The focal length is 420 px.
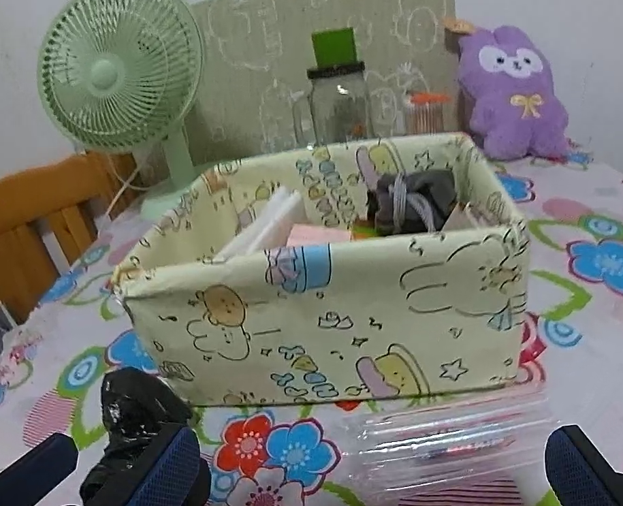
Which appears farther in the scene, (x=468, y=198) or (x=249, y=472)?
(x=468, y=198)

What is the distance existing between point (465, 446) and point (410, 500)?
3.9 centimetres

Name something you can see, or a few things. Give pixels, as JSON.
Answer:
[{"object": "clear bag pack", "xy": [443, 435]}]

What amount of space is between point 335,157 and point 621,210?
28.7cm

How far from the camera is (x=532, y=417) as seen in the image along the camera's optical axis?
177 millimetres

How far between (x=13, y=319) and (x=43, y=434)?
84.0cm

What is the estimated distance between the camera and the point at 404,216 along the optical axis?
0.255 m

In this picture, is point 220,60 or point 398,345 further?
point 220,60

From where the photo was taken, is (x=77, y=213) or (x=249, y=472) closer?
(x=249, y=472)

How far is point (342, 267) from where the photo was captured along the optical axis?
6.54 inches

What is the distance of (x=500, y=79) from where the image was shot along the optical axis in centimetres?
46.9

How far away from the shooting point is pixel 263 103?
63.3 centimetres

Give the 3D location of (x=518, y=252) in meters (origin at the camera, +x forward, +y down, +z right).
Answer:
(0.154, -0.002, 0.082)

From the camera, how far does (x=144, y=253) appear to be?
21.7 centimetres

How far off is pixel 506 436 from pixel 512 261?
88mm

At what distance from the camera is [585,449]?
0.077m

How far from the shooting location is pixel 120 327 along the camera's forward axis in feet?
1.105

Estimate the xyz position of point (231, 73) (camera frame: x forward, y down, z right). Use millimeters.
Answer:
(613, -283, -131)
